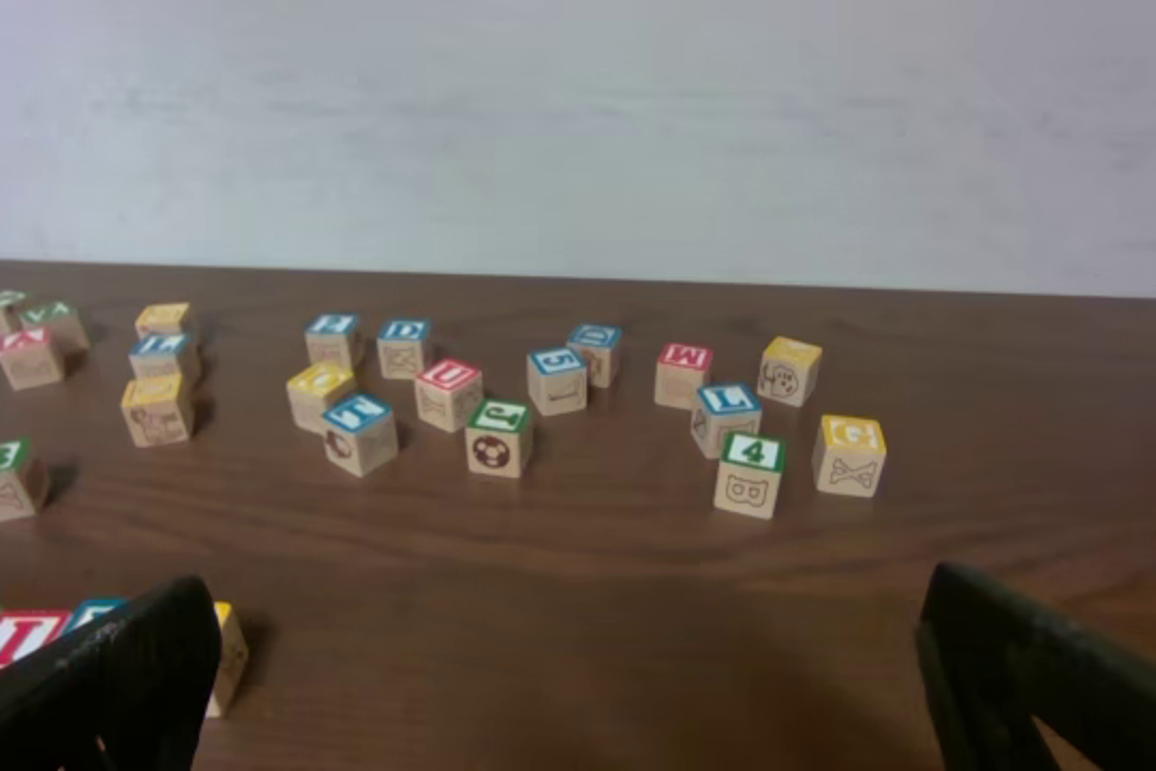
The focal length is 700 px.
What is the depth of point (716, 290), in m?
0.603
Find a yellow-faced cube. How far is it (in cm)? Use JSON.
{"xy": [157, 405], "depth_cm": 39.7}
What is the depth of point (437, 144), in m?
0.580
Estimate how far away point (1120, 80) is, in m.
0.520
